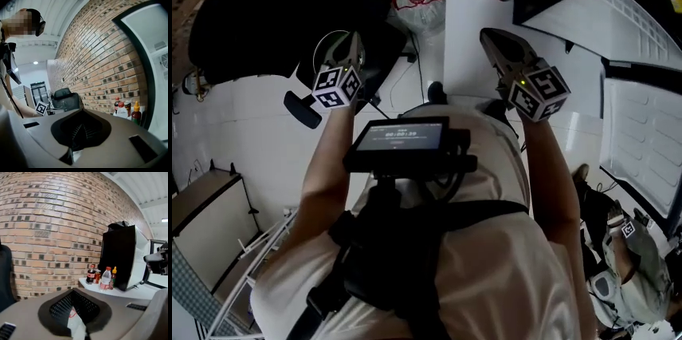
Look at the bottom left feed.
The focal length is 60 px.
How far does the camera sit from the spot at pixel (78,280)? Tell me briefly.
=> About 56.4 cm from the camera.
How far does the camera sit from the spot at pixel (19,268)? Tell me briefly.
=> About 31.0 cm from the camera.
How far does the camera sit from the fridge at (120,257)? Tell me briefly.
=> About 46.1 cm from the camera.
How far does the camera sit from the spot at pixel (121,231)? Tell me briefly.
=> About 45.3 cm from the camera.
